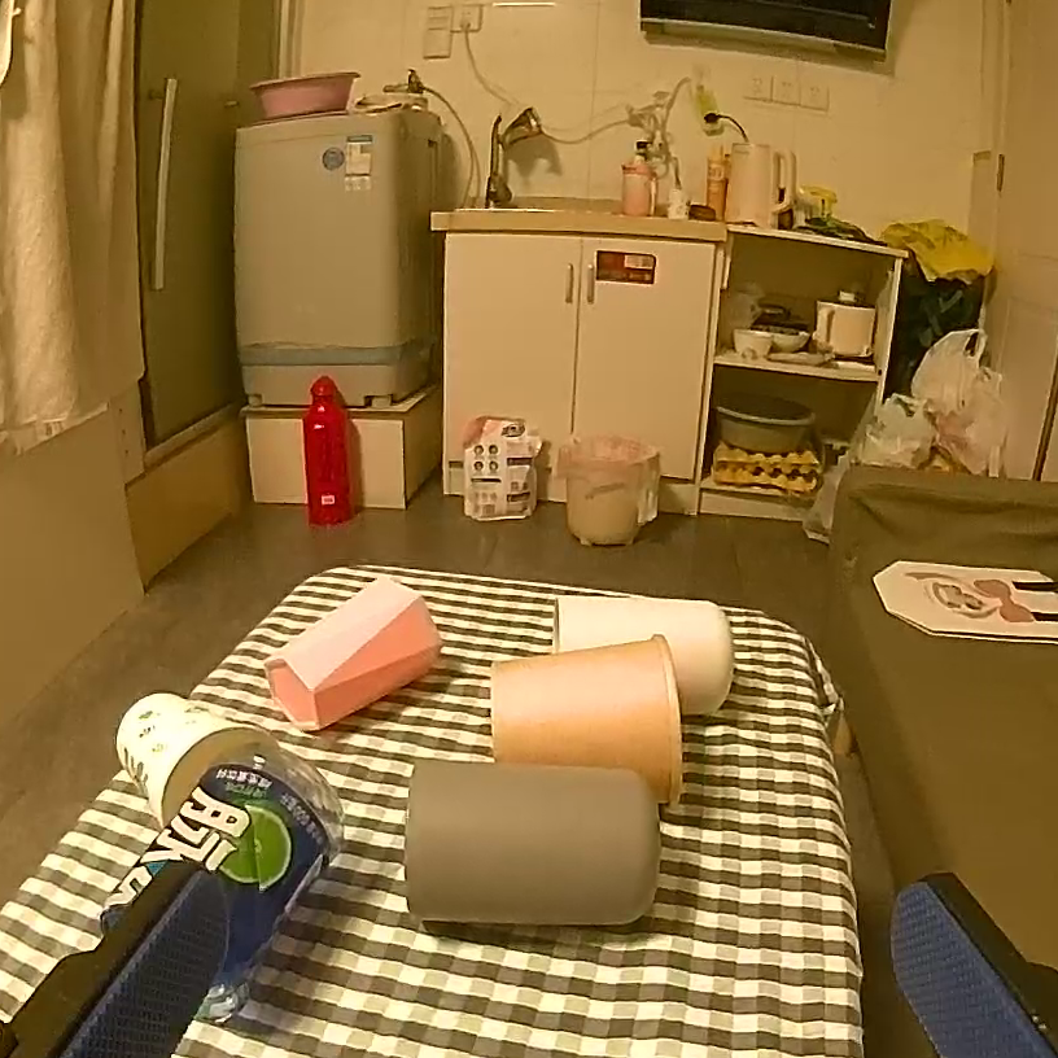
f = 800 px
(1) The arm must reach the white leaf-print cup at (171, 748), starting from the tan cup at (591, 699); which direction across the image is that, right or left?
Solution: left
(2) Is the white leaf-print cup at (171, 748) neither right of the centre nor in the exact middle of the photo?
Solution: yes
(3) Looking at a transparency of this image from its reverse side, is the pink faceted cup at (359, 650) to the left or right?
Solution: right
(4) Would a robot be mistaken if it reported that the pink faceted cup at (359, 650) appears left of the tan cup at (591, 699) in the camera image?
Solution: no
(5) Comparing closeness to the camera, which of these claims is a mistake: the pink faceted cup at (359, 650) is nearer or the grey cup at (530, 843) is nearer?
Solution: the pink faceted cup is nearer
